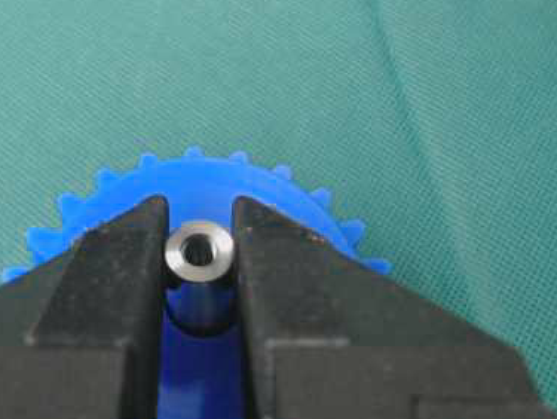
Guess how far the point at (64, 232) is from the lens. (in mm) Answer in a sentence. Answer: The distance between the lens and the point at (64, 232) is 174 millimeters.
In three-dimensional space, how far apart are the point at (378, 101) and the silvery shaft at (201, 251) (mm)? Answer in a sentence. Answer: Between the point at (378, 101) and the silvery shaft at (201, 251), the distance is 113 millimeters.
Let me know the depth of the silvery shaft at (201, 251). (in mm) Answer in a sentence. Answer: The photo places the silvery shaft at (201, 251) at a depth of 144 millimeters.
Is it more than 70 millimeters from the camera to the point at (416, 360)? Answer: Yes
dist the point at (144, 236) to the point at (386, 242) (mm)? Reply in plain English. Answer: Straight-line distance, the point at (144, 236) to the point at (386, 242): 108 millimeters.
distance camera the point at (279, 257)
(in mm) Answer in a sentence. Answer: The point at (279, 257) has a depth from the camera of 123 millimeters.
